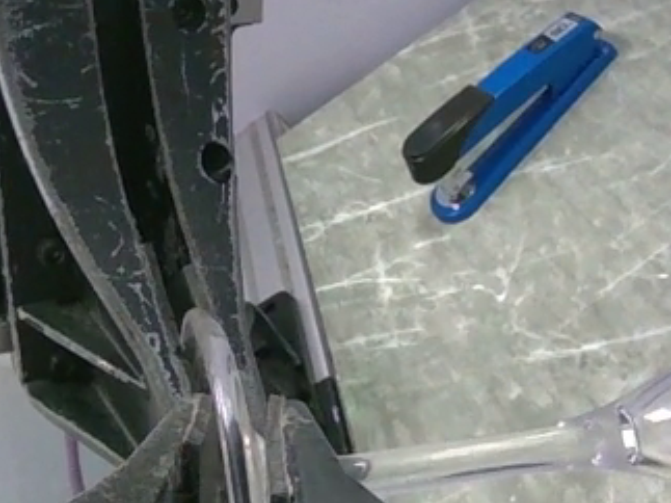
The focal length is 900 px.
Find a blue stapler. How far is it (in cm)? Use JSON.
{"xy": [478, 136], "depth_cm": 56.0}
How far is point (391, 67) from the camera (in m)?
0.702
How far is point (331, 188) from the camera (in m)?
0.679
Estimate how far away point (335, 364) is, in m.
0.594
